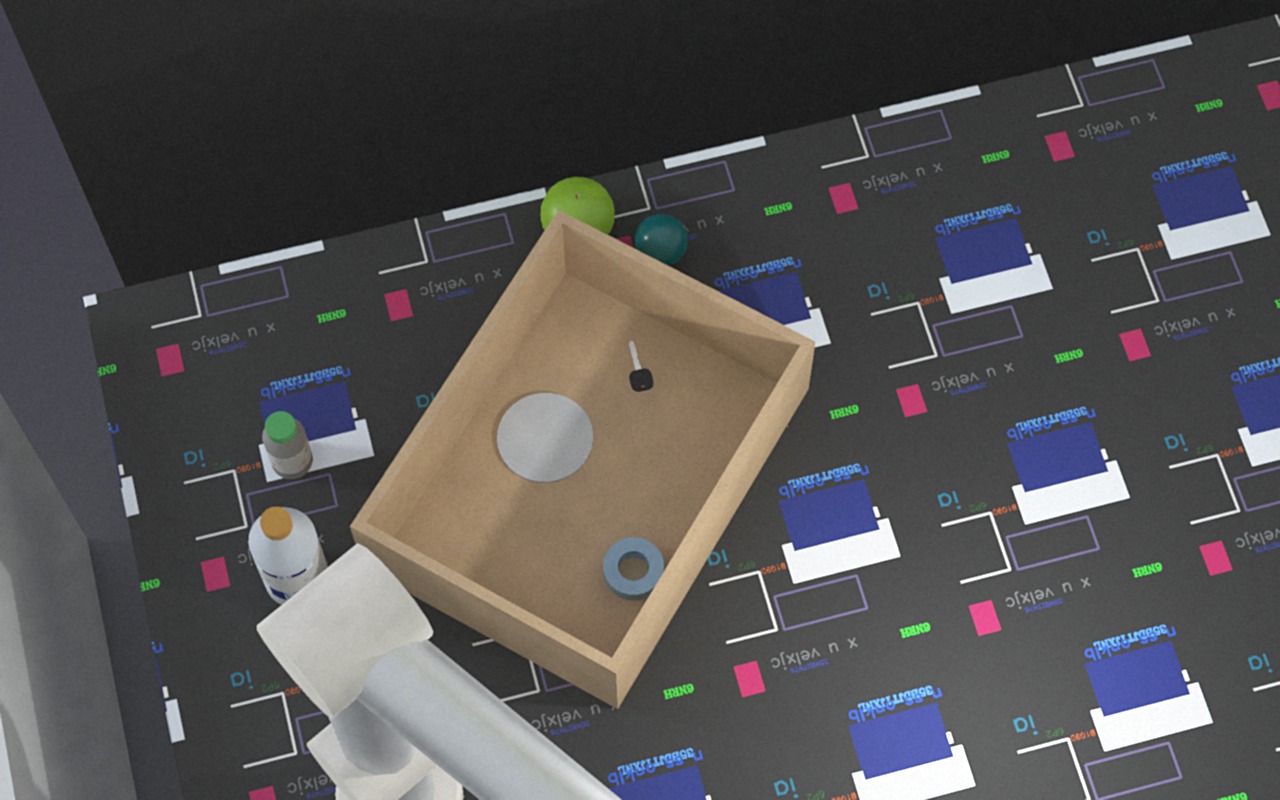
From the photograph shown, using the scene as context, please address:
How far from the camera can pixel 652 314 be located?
2.656 meters

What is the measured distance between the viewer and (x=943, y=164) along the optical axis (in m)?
2.740

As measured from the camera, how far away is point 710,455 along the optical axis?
102.46 inches

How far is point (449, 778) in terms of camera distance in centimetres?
243.5

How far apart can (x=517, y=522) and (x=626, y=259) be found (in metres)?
0.292

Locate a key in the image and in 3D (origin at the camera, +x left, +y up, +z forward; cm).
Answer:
[639, 374], at (0.1, 2.7, 263.5)

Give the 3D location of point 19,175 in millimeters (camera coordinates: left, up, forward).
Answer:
(868, 314, 3512)

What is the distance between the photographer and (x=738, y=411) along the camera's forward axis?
2.622 metres

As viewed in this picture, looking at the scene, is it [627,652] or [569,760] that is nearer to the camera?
[569,760]

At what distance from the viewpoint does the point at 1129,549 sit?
2.564m

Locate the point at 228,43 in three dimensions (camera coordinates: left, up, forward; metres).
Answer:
(0.469, 0.407, 2.863)

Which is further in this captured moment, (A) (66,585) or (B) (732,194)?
(A) (66,585)

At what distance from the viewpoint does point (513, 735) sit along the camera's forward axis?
195.0 cm

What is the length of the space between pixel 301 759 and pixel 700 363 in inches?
22.97

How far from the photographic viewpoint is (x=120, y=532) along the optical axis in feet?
10.834

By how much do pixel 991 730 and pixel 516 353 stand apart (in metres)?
0.630

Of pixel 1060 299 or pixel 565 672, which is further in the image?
pixel 1060 299

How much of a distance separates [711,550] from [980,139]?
1.856ft
